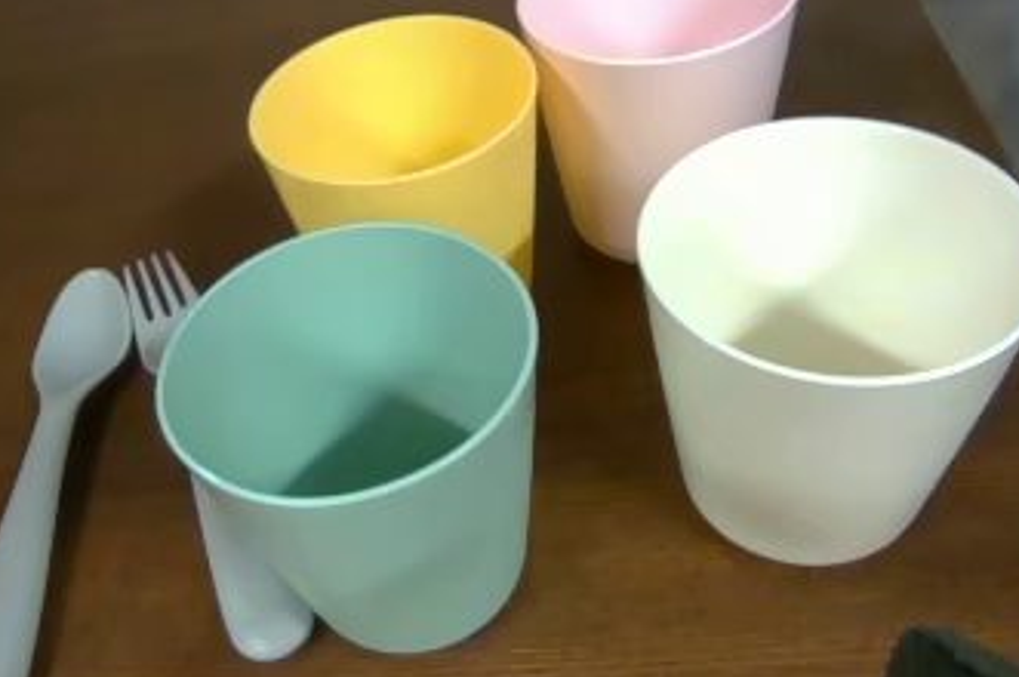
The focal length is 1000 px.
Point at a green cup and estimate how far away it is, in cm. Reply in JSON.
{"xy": [346, 373], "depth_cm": 25.1}
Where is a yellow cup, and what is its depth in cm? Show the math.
Pixel: (395, 109)
Endpoints: (256, 96), (533, 156)
Span in the image = √((533 − 256)² + (156 − 96)²) = 283 px
Real span ≈ 7.8 cm
Distance = focal length × real span ÷ span in the image = 1000 × 7.8 ÷ 283 = 27.6 cm
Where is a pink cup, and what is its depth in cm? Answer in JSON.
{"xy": [654, 4], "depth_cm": 31.0}
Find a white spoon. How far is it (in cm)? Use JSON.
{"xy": [87, 330], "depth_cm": 33.2}
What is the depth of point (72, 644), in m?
0.264
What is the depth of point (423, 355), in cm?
24.6
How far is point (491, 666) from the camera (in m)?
0.238
